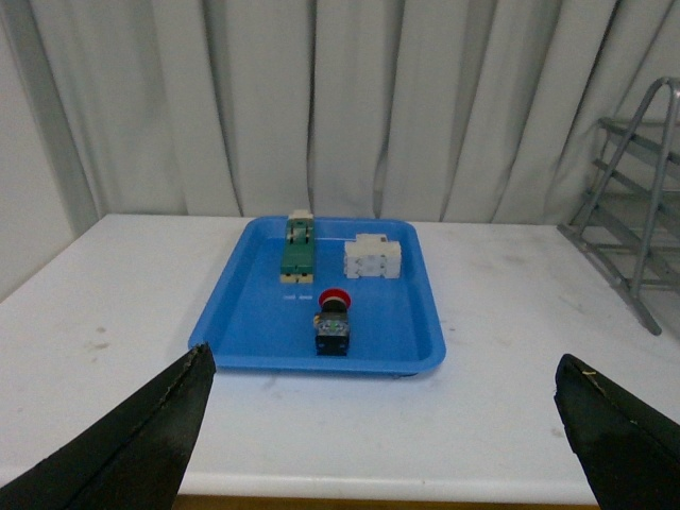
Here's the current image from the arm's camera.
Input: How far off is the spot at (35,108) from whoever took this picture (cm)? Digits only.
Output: 60.0
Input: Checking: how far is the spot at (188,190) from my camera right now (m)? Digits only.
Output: 0.718
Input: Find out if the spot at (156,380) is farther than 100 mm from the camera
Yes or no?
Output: no
